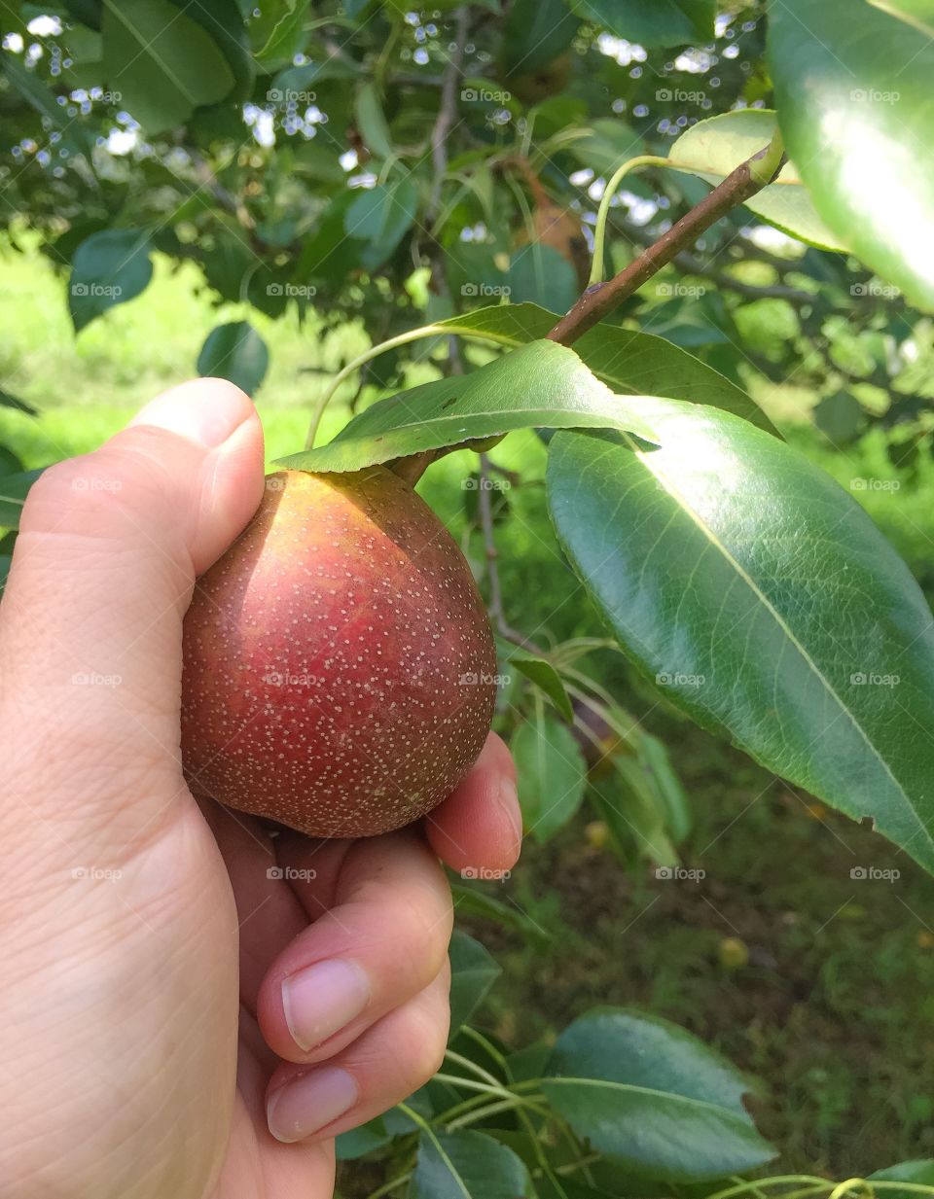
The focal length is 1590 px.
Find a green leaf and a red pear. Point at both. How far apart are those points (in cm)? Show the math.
Green leaf: at (479, 410), depth ≈ 24.0 cm
Red pear: at (337, 660), depth ≈ 26.3 cm
Gap across the image ≈ 4.5 cm
Depth gap = 26.3 − 24.0 = 2.3 cm
Total distance = √(gap across the image² + depth gap²) = √(4.5² + 2.3²) = 5.1 cm
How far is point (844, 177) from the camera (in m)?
0.21
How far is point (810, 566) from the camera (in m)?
0.24
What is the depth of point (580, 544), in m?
0.24
